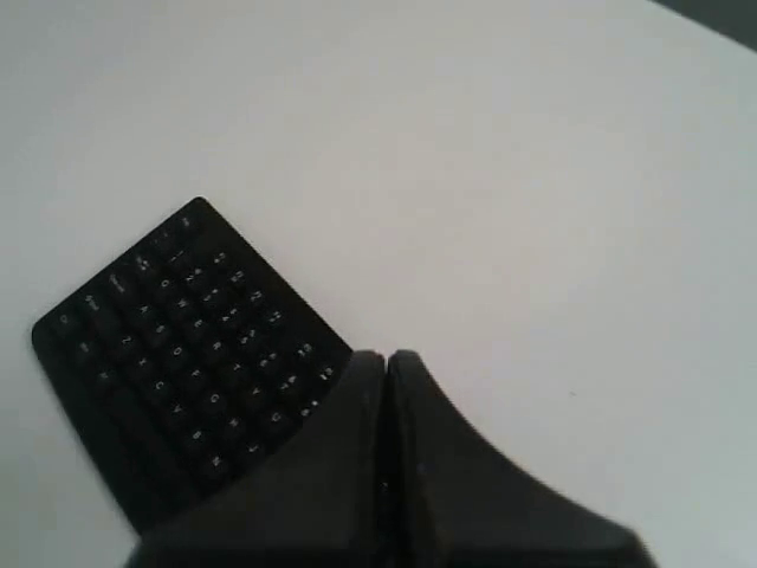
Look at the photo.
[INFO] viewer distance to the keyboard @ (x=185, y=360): 13.4 inches
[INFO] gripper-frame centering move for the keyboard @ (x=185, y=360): left by 4.4 inches, down by 3.9 inches
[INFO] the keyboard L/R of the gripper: left
